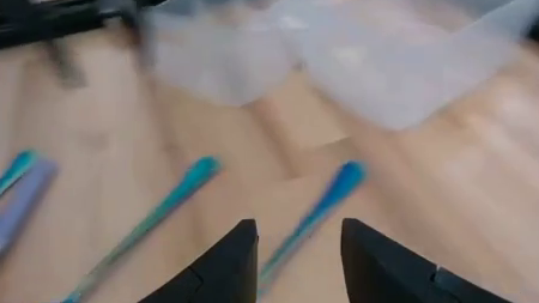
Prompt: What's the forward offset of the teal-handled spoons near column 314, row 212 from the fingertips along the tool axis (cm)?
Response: 14.8 centimeters.

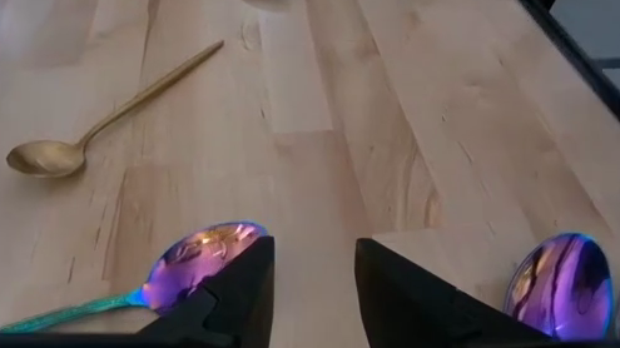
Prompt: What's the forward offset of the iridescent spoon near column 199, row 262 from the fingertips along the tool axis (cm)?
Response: 6.4 centimeters.

